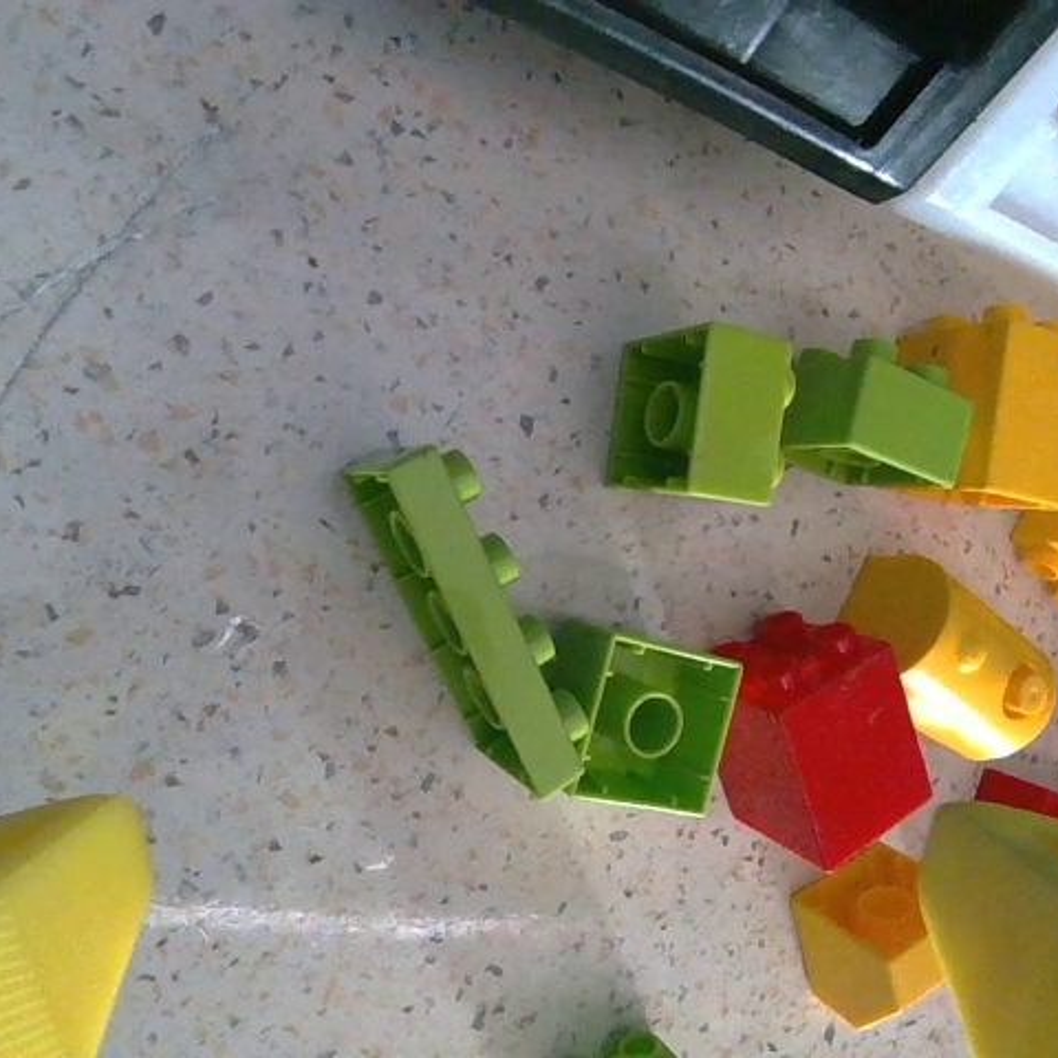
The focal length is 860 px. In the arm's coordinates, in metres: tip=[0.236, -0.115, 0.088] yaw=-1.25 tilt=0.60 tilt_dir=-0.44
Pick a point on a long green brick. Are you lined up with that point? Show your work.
Long green brick: at (466, 618)
Where the gripper would land if it went straight down: (357, 688)
Gap right in the picture ≈ 0.011 m
Gap up in the picture ≈ 0.017 m
Picture right, in the arm's axes = (cos(yaw), sin(yaw)) = (cos(-1.25), sin(-1.25)) = (0.315, -0.949)
Picture up, in the arm's axes = (-sin(yaw), cos(yaw)) = (0.949, 0.315)
Move = gap right × picture right + gap up × picture up = 0.011 × (0.315, -0.949) + 0.017 × (0.949, 0.315) = (0.020, -0.005) m
Goal = tip + move = (0.236, -0.115) + (0.020, -0.005) = (0.256, -0.120) m
Distance to move = √(0.020² + (-0.005)²) = 0.021 m
Lined up (within 0.02 m)? 0.021 ≥ 0.02, so no
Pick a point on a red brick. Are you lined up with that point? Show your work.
Red brick: at (825, 735)
Where the gripper would land if it went straight down: (357, 688)
Gap right in the picture ≈ 0.087 m
Gap up in the picture ≈ -0.011 m
Picture right, in the arm's axes = (cos(yaw), sin(yaw)) = (cos(-1.25), sin(-1.25)) = (0.315, -0.949)
Picture up, in the arm's axes = (-sin(yaw), cos(yaw)) = (0.949, 0.315)
Move = gap right × picture right + gap up × picture up = 0.087 × (0.315, -0.949) + (-0.011) × (0.949, 0.315) = (0.017, -0.086) m
Goal = tip + move = (0.236, -0.115) + (0.017, -0.086) = (0.253, -0.201) m
Distance to move = √(0.017² + (-0.086)²) = 0.088 m
Lined up (within 0.02 m)? 0.088 ≥ 0.02, so no
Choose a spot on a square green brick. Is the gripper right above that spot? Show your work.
Square green brick: at (653, 724)
Where the gripper would land if it went straight down: (357, 688)
Gap right in the picture ≈ 0.055 m
Gap up in the picture ≈ -0.008 m
Picture right, in the arm's axes = (cos(yaw), sin(yaw)) = (cos(-1.25), sin(-1.25)) = (0.315, -0.949)
Picture up, in the arm's axes = (-sin(yaw), cos(yaw)) = (0.949, 0.315)
Move = gap right × picture right + gap up × picture up = 0.055 × (0.315, -0.949) + (-0.008) × (0.949, 0.315) = (0.010, -0.055) m
Goal = tip + move = (0.236, -0.115) + (0.010, -0.055) = (0.246, -0.170) m
Distance to move = √(0.010² + (-0.055)²) = 0.056 m
Lined up (within 0.02 m)? 0.056 ≥ 0.02, so no
